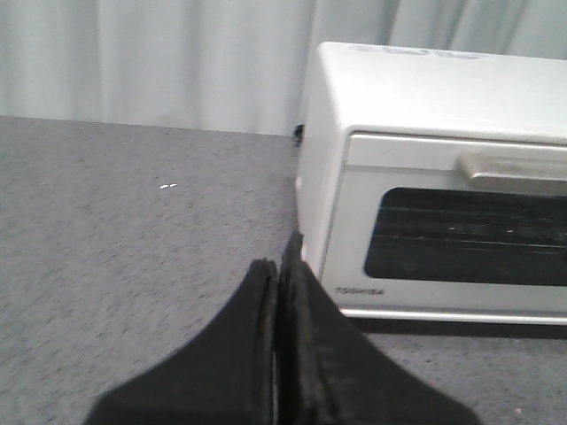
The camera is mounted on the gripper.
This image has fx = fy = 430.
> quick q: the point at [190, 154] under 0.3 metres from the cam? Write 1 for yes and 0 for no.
0
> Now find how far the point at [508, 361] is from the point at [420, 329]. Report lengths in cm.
~7.4 centimetres
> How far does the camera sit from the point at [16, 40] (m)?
~0.638 metres
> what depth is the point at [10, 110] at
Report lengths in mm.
~694 millimetres
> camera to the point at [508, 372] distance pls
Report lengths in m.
~0.366 metres
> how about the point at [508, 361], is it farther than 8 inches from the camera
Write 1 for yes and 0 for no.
1
